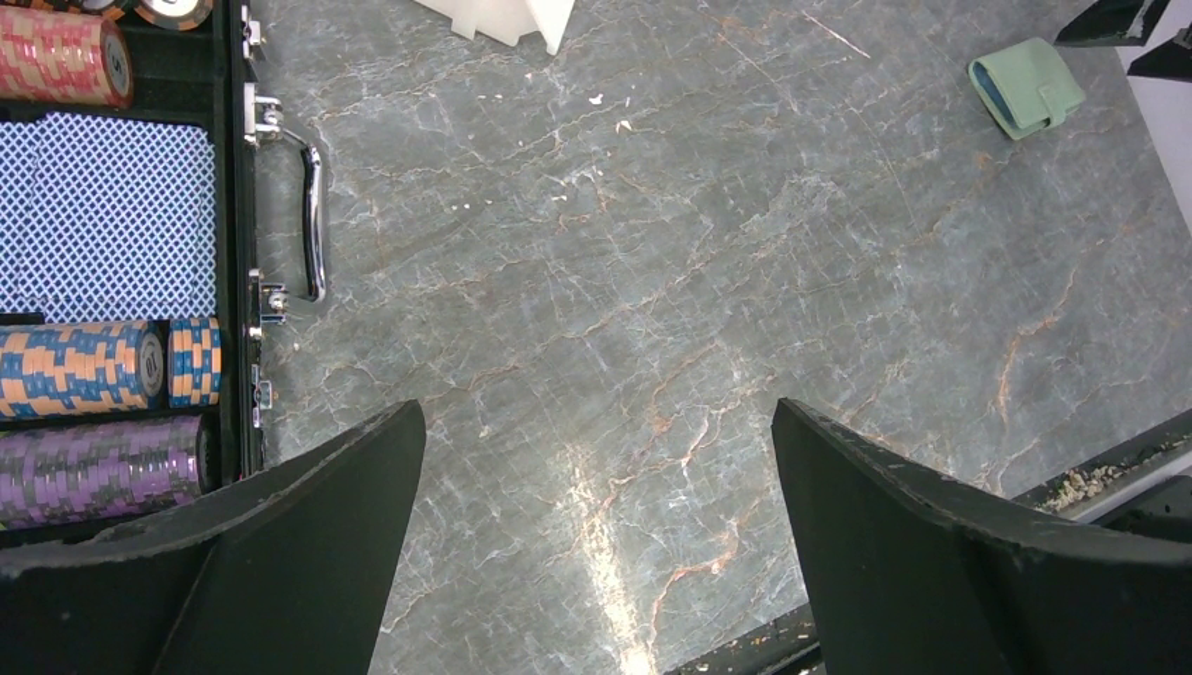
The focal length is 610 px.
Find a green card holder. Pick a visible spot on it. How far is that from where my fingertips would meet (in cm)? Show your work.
Where the fingertips would meet: pixel (597, 415), depth ≈ 14.9 cm
Green card holder: pixel (1028, 90), depth ≈ 53.1 cm
Forward = object depth − fingertip depth = 53.1 − 14.9 = 38.2 cm
Right of the fingertips ≈ 37.4 cm
Down from the fingertips ≈ -23.8 cm
Distance = √(forward² + right² + down²) = √(38.2² + 37.4² + (-23.8)²) = 58.5 cm
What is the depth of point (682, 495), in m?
0.368
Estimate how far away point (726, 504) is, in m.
0.377
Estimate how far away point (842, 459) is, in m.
0.107
